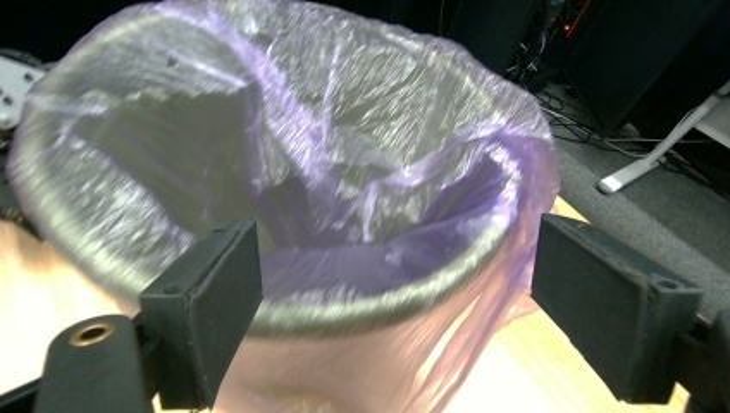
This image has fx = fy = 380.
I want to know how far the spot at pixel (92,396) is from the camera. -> 4.7cm
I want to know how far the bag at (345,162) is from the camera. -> 18.6cm
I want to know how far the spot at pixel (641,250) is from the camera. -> 135.2cm
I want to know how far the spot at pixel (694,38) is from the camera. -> 123.9cm
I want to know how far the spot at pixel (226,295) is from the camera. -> 7.6cm
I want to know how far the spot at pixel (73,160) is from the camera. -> 13.2cm
